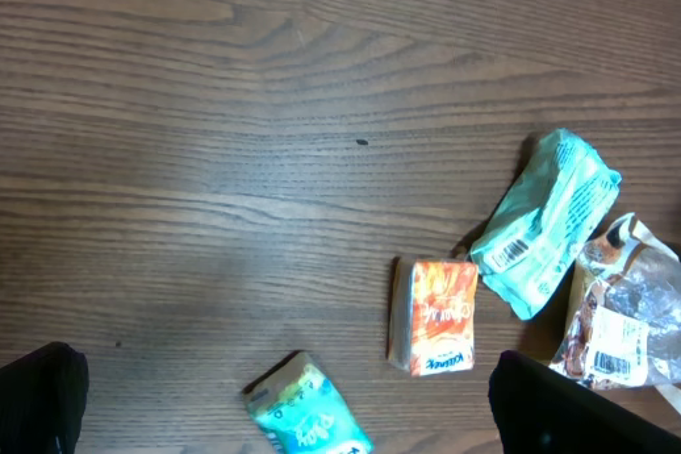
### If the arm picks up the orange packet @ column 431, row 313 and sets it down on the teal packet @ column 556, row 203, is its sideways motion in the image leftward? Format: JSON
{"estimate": "no"}

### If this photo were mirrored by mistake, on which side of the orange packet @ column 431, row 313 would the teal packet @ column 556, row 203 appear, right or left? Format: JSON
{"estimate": "left"}

